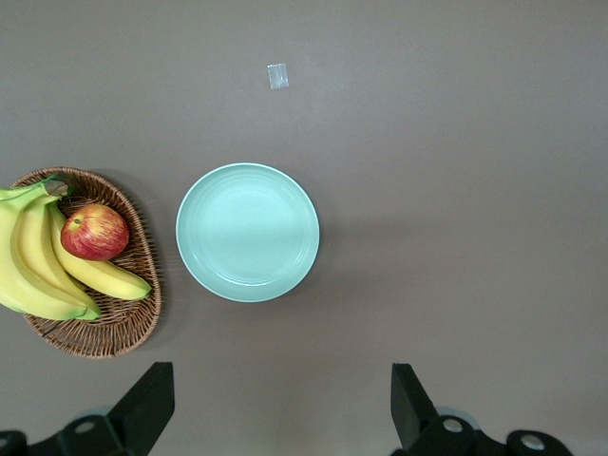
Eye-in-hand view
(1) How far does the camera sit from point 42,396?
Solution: About 0.592 m.
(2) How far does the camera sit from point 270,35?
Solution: About 0.478 m.
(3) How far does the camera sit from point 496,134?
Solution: About 0.504 m.
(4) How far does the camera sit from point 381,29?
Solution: About 0.477 m.
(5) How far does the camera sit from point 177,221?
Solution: About 0.503 m.
